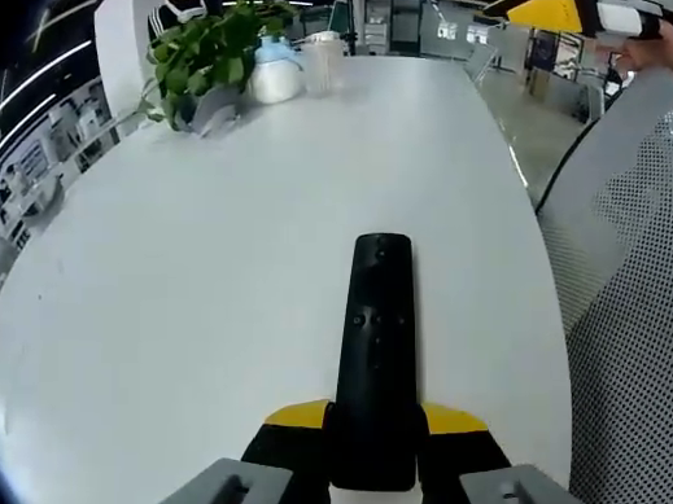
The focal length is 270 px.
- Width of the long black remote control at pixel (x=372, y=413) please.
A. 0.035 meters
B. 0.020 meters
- A.
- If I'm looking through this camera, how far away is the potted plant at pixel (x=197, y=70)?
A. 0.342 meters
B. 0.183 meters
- A.
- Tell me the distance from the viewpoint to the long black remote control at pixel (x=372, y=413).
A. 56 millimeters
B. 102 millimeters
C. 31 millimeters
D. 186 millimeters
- B.
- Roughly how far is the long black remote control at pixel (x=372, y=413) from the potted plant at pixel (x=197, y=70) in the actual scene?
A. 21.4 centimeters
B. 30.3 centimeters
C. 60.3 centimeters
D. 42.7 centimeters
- C.
